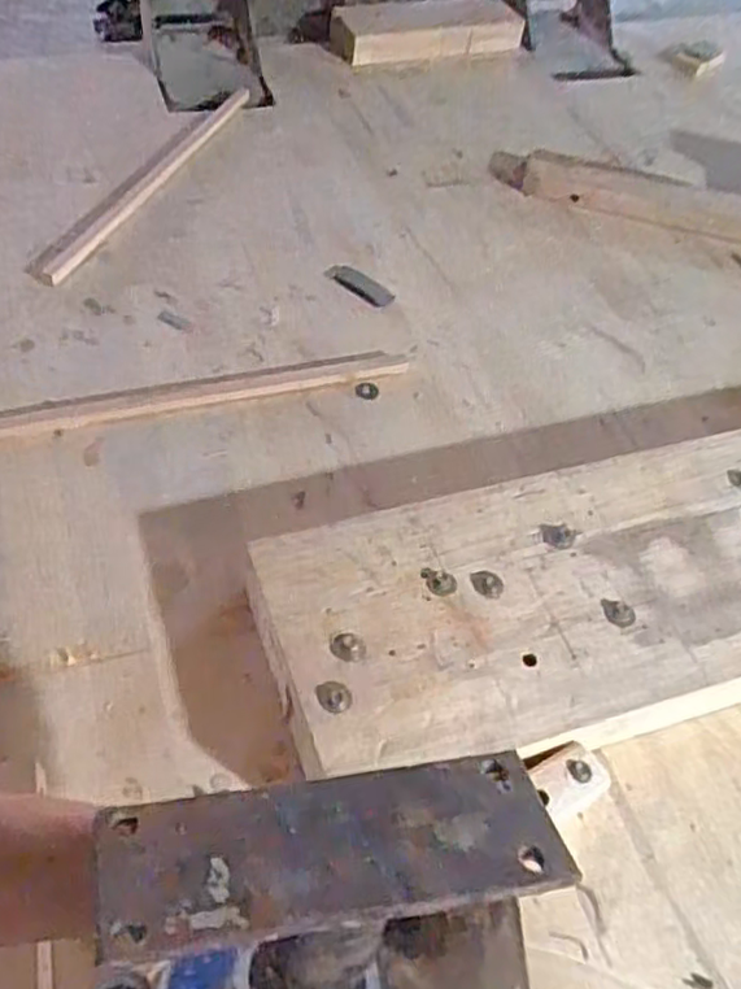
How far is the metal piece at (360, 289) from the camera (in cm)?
75.9
